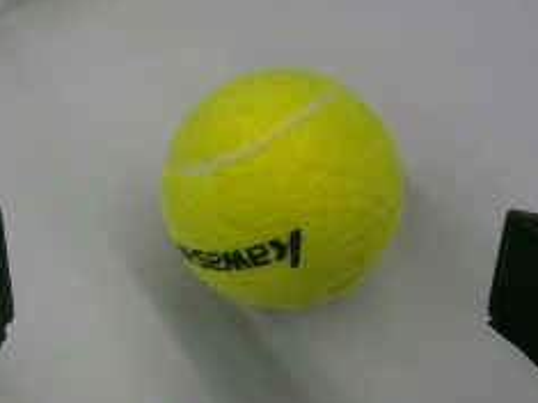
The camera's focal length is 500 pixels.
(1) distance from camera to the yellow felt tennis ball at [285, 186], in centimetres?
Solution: About 11.1 cm
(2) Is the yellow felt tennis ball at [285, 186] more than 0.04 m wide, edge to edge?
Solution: Yep
